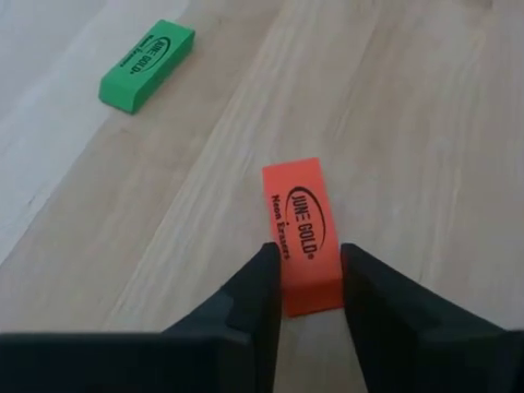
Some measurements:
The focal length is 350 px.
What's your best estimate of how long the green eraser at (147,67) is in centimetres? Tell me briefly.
I'd put the green eraser at (147,67) at 4.6 centimeters.
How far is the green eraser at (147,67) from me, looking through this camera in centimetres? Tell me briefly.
It's 14.5 centimeters away.
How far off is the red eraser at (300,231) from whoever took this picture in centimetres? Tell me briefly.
I'd estimate 10.9 centimeters.
